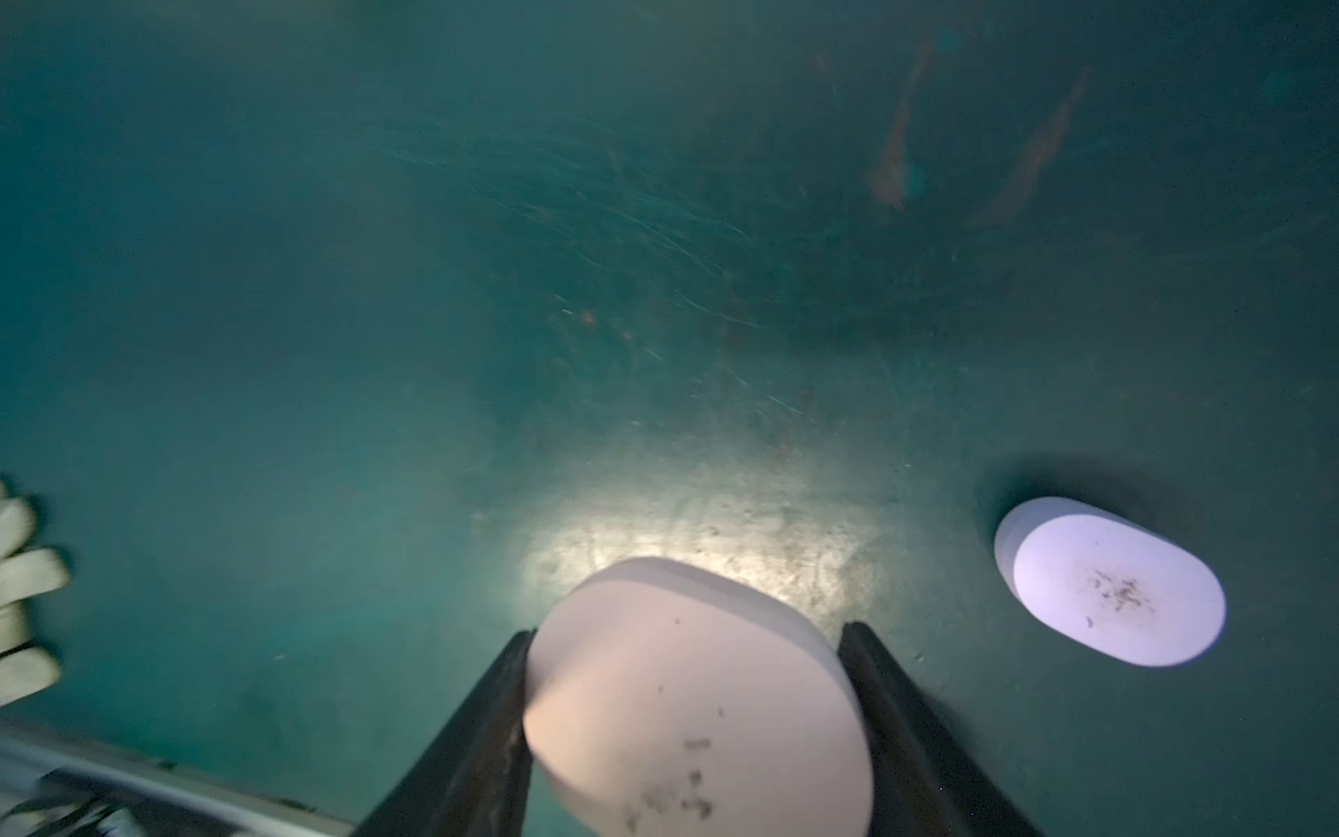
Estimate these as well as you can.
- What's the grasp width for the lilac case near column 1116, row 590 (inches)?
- 1.6 inches
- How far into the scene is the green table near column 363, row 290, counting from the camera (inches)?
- 9.8 inches
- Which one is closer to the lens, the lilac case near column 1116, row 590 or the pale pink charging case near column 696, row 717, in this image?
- the pale pink charging case
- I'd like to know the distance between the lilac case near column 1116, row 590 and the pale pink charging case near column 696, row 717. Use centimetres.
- 16.2 centimetres
